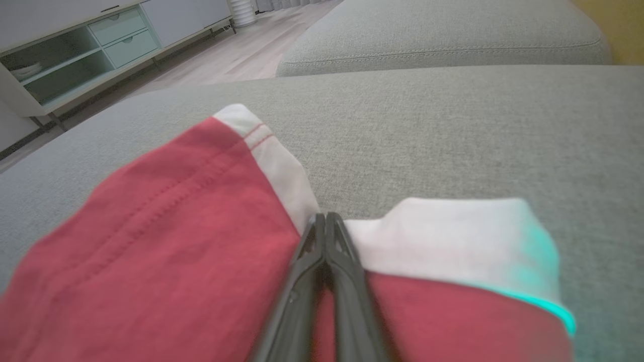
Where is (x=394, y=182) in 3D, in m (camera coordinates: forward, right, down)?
(0.120, 0.035, -0.009)

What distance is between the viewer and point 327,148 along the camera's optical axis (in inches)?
5.95

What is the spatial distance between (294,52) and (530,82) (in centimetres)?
42.2

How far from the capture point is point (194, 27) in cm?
218.5

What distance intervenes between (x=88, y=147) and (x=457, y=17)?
53.7cm

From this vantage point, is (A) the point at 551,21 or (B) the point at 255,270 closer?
(B) the point at 255,270

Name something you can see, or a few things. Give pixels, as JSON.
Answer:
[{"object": "flat white band", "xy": [453, 231]}]

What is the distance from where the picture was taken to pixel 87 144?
263mm

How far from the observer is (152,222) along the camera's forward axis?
75 mm

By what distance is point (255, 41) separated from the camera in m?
2.19

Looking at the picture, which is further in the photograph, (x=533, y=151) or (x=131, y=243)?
(x=533, y=151)

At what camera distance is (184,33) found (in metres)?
2.12

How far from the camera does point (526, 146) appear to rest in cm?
11.9

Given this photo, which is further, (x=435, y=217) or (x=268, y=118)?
(x=268, y=118)

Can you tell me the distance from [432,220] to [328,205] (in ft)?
0.16

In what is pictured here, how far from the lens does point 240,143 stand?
9.2 cm

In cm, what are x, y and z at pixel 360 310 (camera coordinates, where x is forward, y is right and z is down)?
(6.3, 1.0, 2.8)

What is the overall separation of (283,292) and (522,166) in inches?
4.65
